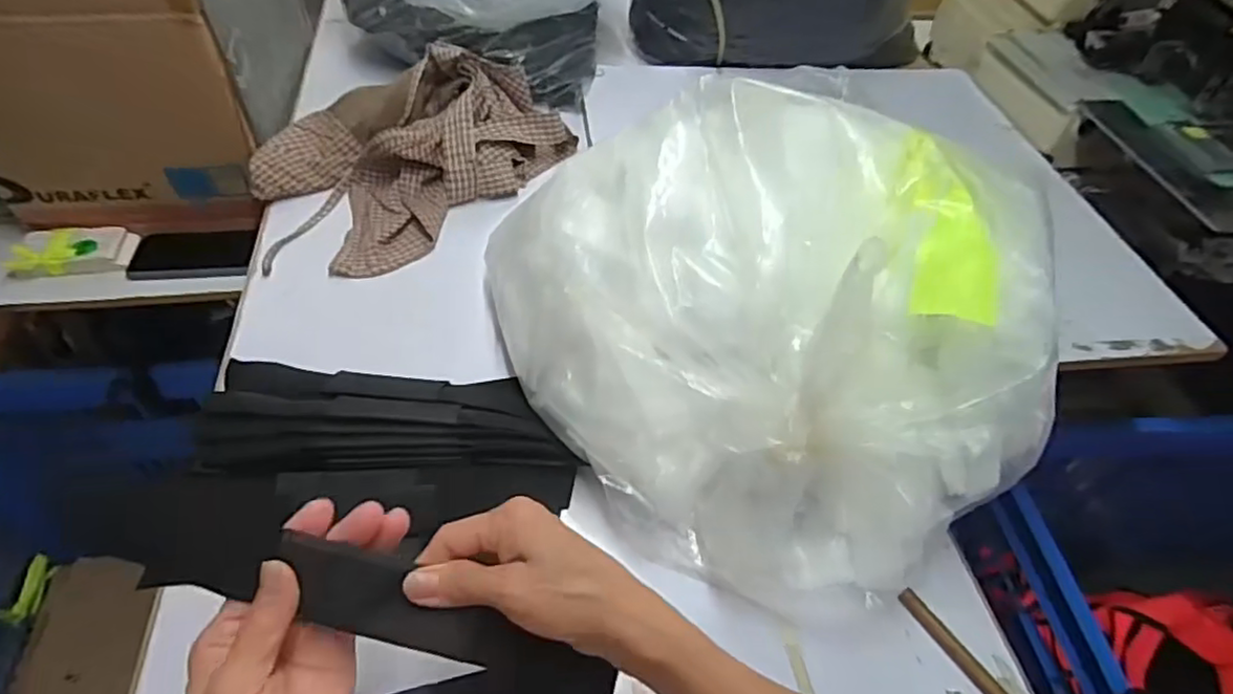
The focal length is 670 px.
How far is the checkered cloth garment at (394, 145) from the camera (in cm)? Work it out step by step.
Endpoints: (262, 274), (554, 111)
Real size: about 39.7 cm
Size in pixels = sqrt((554 - 262)^2 + (274 - 111)^2) = 334 px
Depth = focal length * real size / size in pixels = 670 * 39.7 / 334 = 79.6 cm
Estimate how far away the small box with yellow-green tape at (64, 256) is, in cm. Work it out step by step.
Endpoints: (7, 256), (137, 246)
Real size: about 15.7 cm
Size in pixels = sqrt((137 - 7)^2 + (256 - 246)^2) = 130 px
Depth = focal length * real size / size in pixels = 670 * 15.7 / 130 = 80.9 cm
